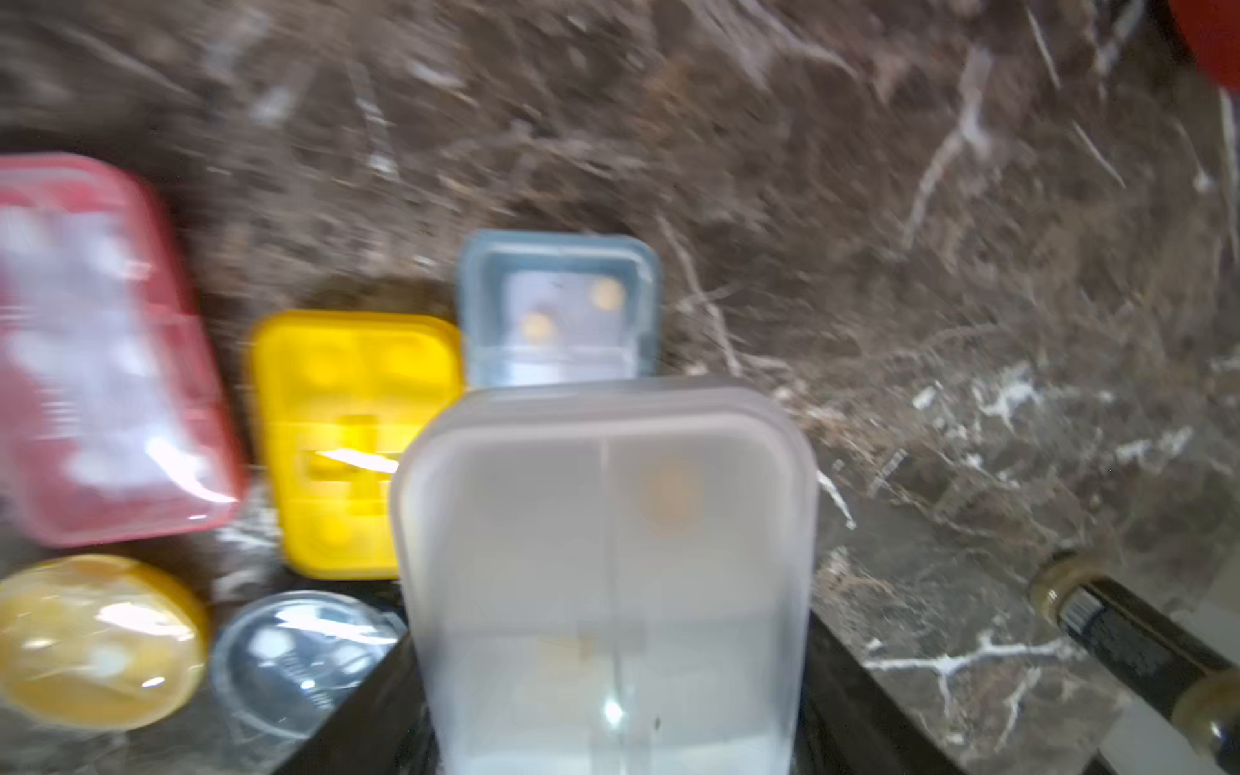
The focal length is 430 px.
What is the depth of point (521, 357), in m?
0.154
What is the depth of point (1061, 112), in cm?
17.5
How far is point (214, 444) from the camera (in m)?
0.152
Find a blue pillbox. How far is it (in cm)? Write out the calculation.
Position in the image: (557, 303)
Edge pixels: (458, 310), (659, 310)
Apparent span = 659 − 458 = 201 px
Physical span ≈ 6.9 cm
Depth = focal length × physical span / apparent span = 430 × 6.9 / 201 = 14.8 cm
